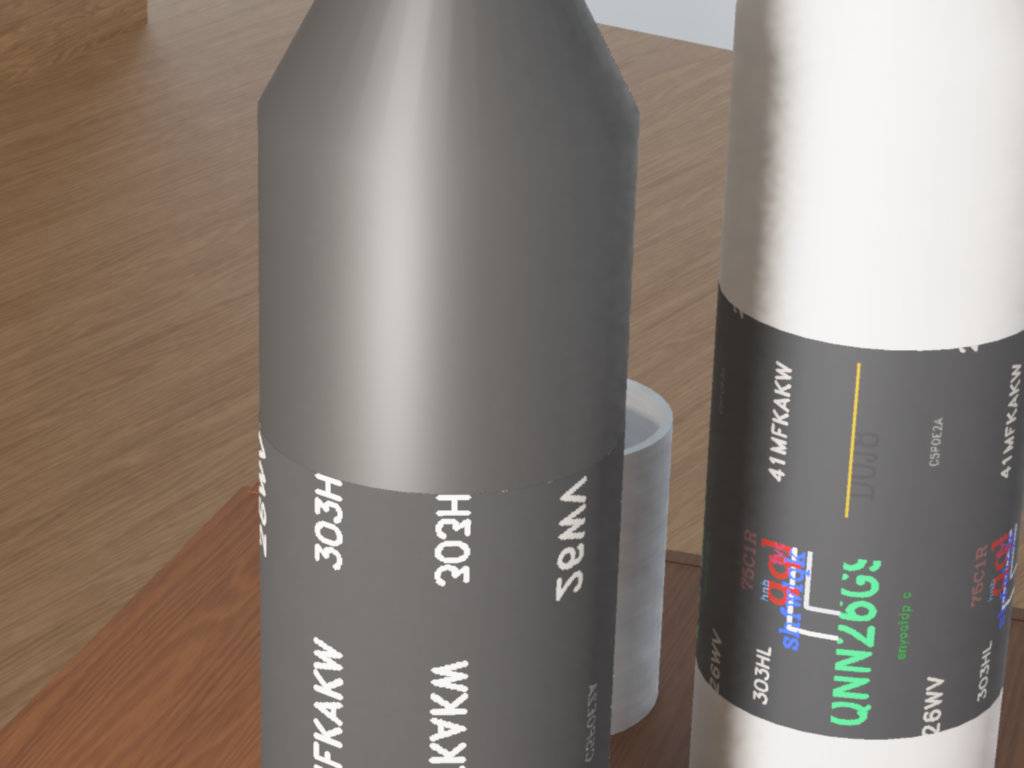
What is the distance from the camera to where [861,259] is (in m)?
0.724

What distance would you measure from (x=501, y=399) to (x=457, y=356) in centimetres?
1.5

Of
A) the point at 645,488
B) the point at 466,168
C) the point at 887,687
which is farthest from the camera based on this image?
the point at 645,488

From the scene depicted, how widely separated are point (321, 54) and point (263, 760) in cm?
18.6

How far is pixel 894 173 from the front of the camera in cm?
71.4

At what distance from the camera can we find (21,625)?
3423 millimetres

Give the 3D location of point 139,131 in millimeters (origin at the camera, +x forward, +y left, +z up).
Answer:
(5195, 681, 461)

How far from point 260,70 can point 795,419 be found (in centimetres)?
489.6

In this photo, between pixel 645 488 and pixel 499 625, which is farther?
pixel 645 488

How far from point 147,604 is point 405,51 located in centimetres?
35.2

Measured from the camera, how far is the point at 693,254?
4.681 metres

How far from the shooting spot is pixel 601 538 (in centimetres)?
67.3

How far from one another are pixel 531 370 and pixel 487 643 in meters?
0.068

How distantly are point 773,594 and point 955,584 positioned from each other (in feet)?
0.160

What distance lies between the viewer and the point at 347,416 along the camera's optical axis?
0.642 metres

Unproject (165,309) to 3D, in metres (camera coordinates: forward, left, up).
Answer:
(4.387, 0.535, 0.115)

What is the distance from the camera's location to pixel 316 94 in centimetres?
62.6

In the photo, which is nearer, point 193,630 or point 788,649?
point 788,649

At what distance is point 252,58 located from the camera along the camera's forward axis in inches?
222.23

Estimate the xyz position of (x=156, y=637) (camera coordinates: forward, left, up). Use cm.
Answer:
(90.3, 11.3, -8.1)

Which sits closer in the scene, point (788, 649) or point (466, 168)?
point (466, 168)

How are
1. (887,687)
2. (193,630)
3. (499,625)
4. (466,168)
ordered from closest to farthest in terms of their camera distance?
(466,168) → (499,625) → (887,687) → (193,630)

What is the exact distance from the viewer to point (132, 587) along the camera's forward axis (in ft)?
11.558
